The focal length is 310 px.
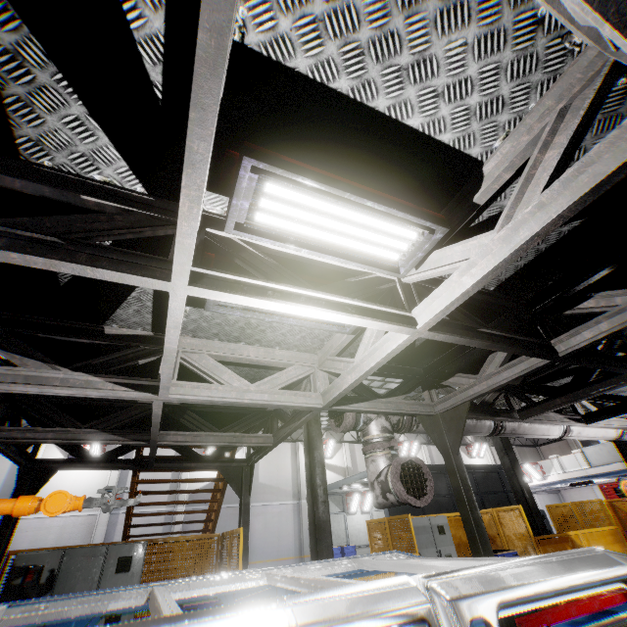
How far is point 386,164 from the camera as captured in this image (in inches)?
92.0

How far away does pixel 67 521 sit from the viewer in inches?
658

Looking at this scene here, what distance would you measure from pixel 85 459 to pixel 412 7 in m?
8.00

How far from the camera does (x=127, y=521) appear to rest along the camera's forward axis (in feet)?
24.6

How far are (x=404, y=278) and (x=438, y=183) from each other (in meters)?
0.89

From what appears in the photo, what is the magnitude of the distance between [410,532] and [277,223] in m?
8.16

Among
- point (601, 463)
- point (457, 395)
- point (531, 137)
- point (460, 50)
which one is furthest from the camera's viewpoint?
point (601, 463)

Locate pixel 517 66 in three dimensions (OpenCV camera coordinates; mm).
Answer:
(1236, -1497, 1897)

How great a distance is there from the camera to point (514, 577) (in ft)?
3.56

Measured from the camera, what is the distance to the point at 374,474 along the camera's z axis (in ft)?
14.1

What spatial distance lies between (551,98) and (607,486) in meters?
40.6

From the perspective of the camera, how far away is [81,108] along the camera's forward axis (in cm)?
189

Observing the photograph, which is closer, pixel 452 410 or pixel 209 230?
pixel 209 230

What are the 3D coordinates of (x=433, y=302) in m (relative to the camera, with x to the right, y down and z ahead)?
(1.03, -0.10, 2.68)

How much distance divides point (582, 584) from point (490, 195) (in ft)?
7.53

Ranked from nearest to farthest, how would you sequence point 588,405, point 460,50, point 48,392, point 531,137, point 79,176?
point 460,50 < point 531,137 < point 79,176 < point 48,392 < point 588,405

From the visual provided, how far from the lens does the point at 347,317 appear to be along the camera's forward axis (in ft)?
8.25

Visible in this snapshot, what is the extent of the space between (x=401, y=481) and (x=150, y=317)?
12.0ft

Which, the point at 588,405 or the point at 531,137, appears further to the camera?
the point at 588,405

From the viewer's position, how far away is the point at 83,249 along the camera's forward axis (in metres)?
1.93

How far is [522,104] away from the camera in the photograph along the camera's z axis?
208cm

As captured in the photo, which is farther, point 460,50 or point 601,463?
point 601,463

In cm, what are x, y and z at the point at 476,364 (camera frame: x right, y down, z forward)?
(285, 90, 548)
